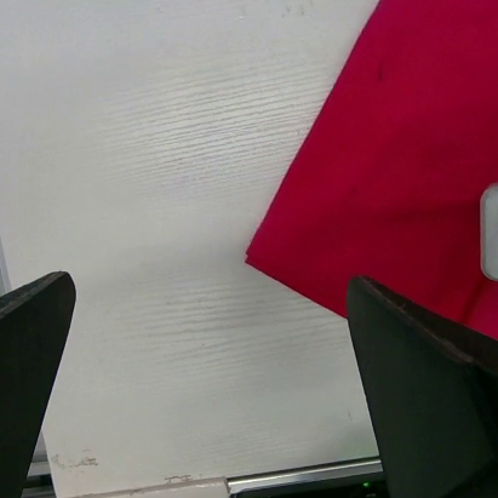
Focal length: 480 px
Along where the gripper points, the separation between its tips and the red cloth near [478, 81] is 7.6 inches.
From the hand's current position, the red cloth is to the right.
